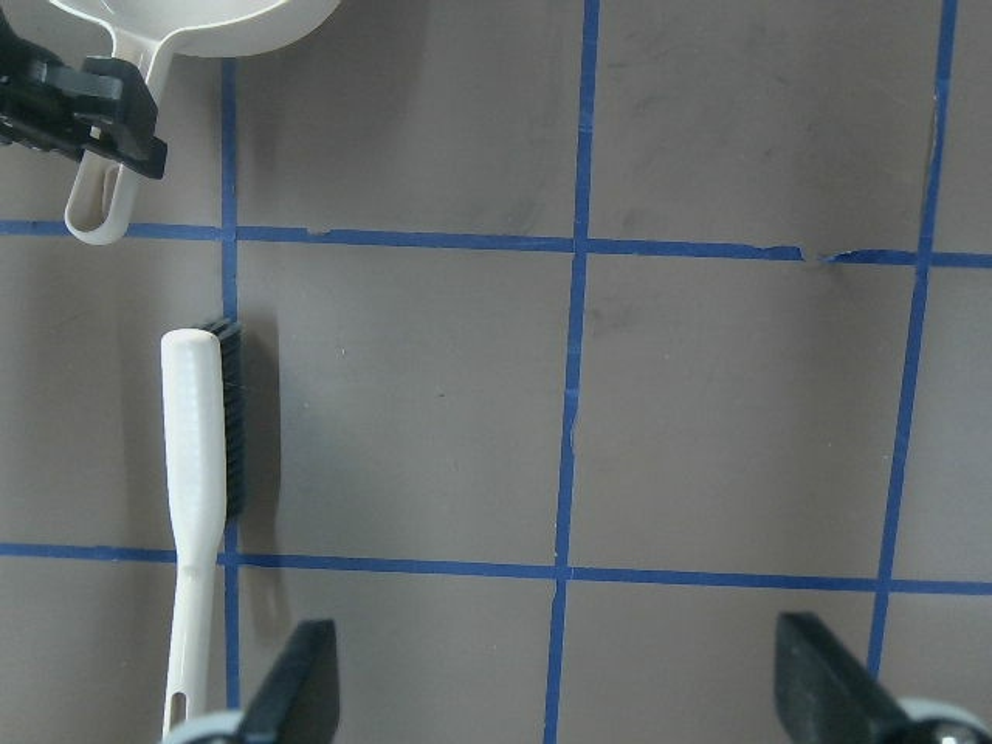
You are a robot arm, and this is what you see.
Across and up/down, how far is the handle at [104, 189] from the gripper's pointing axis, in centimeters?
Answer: 22.7 to the left, then 13.5 up
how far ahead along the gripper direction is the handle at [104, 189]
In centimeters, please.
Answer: 24.2
